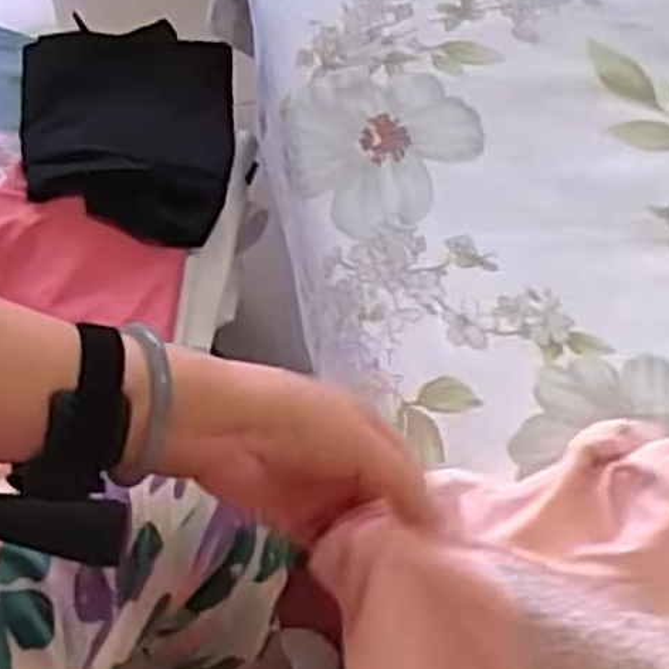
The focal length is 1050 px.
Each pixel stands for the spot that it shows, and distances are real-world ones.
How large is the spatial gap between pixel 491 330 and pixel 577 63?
0.240 m

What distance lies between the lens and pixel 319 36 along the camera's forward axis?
0.778 m

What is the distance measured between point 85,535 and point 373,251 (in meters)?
0.299

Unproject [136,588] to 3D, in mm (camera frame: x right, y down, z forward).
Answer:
(-111, 141, 592)

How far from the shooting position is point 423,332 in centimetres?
65.4

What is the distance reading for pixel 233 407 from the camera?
468 mm

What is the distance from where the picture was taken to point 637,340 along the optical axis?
2.168 feet

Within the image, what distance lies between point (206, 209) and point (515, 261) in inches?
11.51

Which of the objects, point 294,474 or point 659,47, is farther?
point 659,47

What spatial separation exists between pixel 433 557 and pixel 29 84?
652 mm

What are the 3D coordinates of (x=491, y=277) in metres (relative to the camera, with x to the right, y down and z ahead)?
(0.095, -0.037, 0.670)

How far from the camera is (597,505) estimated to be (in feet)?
1.890

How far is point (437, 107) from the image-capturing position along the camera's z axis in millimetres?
736

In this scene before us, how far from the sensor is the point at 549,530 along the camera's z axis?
1.857ft

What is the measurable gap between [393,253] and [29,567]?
29.4cm

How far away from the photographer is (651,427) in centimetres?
62.0

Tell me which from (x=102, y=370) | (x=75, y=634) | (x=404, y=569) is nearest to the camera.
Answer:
(x=102, y=370)

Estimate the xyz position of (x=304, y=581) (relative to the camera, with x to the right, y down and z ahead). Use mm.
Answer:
(-31, 216, 964)

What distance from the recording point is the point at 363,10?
0.773 metres

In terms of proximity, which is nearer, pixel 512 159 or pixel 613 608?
pixel 613 608

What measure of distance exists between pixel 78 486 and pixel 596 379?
0.319 m

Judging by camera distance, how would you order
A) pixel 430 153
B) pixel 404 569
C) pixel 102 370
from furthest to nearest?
pixel 430 153 > pixel 404 569 > pixel 102 370

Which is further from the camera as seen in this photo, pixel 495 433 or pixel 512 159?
pixel 512 159
